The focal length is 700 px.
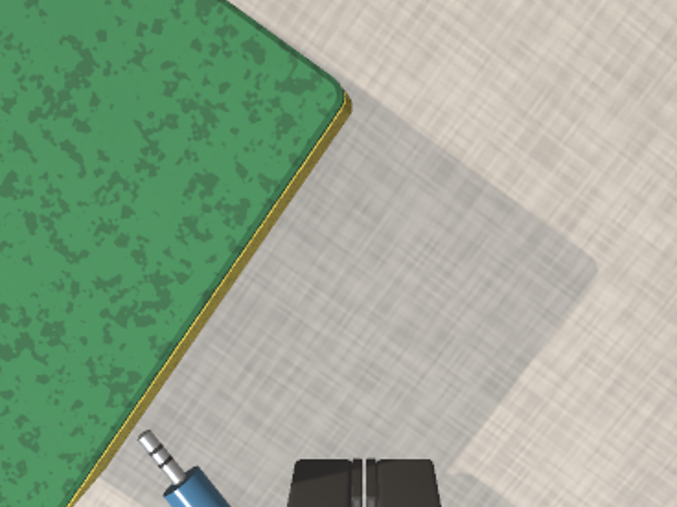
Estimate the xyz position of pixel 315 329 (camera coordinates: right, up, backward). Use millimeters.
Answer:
(-5, -17, -158)

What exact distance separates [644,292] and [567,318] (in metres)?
0.018

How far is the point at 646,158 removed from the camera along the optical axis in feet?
0.484

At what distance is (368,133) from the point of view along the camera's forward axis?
0.151 meters

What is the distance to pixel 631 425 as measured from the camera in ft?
0.515

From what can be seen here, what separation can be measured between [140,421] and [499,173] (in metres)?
0.100

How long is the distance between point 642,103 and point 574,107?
1.5cm

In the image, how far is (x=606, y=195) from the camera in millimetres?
149

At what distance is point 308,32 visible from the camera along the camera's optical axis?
148 millimetres

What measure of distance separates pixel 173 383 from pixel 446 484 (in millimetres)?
68

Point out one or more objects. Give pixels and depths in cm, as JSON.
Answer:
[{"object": "sponge", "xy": [76, 197], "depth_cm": 11.8}]

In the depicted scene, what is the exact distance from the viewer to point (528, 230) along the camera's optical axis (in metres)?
0.152

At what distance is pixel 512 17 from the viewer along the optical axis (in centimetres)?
14.5

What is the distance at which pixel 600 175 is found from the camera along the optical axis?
0.149 m

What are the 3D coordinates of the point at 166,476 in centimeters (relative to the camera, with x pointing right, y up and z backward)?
(-4.0, -5.3, -16.6)
